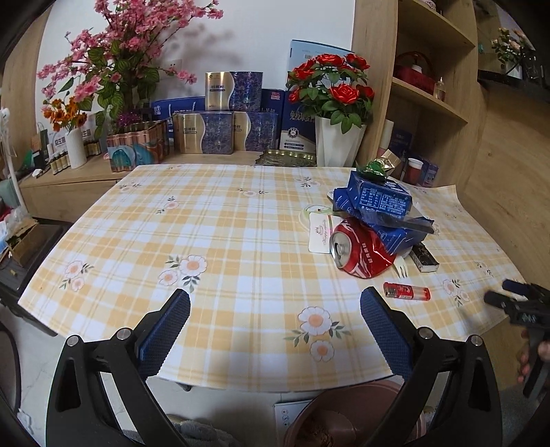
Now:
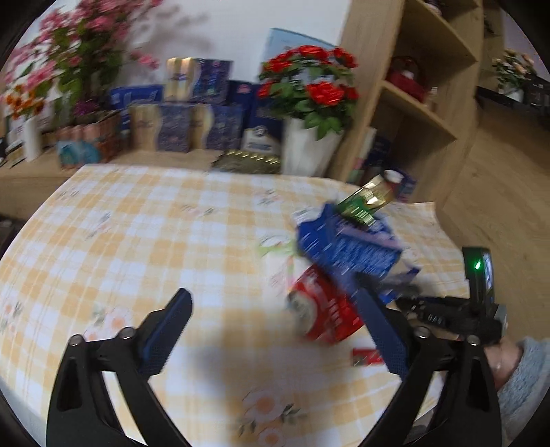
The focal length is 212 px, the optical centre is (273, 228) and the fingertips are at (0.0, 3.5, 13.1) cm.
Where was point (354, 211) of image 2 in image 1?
[371, 170]
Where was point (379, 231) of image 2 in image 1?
[394, 187]
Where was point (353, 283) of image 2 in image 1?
[378, 221]
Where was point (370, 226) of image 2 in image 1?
[387, 183]
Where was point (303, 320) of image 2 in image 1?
[342, 256]
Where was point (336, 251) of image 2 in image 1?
[362, 197]
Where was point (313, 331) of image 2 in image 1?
[351, 261]
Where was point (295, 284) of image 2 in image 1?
[333, 230]
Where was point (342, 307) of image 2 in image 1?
[373, 247]
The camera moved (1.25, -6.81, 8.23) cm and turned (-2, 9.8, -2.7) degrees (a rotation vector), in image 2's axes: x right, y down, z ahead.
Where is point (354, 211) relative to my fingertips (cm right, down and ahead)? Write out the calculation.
Same point in image 1: (371, 170)
Lens distortion: too large to triangulate
Depth by eye ≈ 20.3 cm
Right of the camera ≈ 8.2 cm
Down from the camera ≈ -1.8 cm
From the fingertips = (right, down, depth) − fingertips = (8.2, -1.8, 20.3) − (0.0, 3.5, 13.1) = (8.2, -5.3, 7.2) cm
Between the fingers? no
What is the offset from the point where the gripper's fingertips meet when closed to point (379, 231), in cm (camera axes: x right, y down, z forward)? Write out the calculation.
Same point in image 1: (394, 187)
Lens distortion: too large to triangulate
Depth by eye ≈ 21.9 cm
Right of the camera ≈ 12.0 cm
Down from the camera ≈ 0.3 cm
From the fingertips = (right, down, depth) − fingertips = (12.0, 0.3, 21.9) − (0.0, 3.5, 13.1) = (12.0, -3.2, 8.8) cm
Between the fingers? no
